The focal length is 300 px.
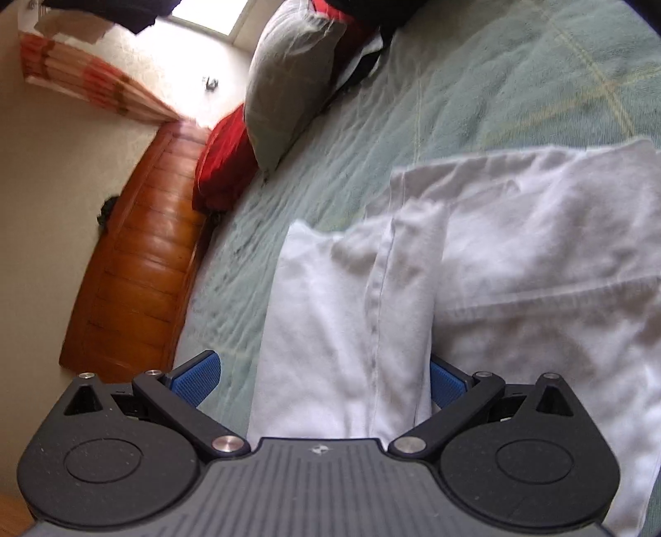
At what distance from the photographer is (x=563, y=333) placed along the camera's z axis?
0.279 feet

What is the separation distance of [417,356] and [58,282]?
159.4cm

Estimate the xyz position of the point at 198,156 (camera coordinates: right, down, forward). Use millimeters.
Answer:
(-663, -690, 1477)

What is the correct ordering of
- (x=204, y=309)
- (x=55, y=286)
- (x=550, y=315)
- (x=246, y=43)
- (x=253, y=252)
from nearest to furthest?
(x=550, y=315) → (x=253, y=252) → (x=204, y=309) → (x=55, y=286) → (x=246, y=43)

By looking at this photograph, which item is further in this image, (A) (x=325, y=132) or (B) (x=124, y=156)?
(B) (x=124, y=156)

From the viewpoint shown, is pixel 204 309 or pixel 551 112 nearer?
pixel 551 112

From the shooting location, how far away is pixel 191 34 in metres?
1.710

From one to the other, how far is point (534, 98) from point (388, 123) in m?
0.167

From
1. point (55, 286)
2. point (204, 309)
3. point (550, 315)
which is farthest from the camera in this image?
point (55, 286)

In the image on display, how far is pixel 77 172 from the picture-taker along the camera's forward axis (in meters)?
1.172

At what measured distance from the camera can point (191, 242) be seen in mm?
1387

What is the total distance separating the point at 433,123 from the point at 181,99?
203.2cm

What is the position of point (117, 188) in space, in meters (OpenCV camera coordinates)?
(-1.055, -0.495, 1.297)

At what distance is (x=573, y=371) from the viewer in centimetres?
7.8

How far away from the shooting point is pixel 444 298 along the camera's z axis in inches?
5.18

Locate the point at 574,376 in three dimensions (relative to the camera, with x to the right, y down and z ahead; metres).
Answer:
(0.090, 0.033, 0.077)

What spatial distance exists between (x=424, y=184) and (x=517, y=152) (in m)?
0.063

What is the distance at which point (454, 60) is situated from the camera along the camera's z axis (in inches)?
8.00

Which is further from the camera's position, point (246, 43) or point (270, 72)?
point (246, 43)

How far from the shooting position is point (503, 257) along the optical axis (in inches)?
4.53

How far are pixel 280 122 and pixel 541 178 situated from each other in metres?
0.653

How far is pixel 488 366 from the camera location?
0.113m

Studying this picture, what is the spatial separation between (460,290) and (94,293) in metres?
1.463
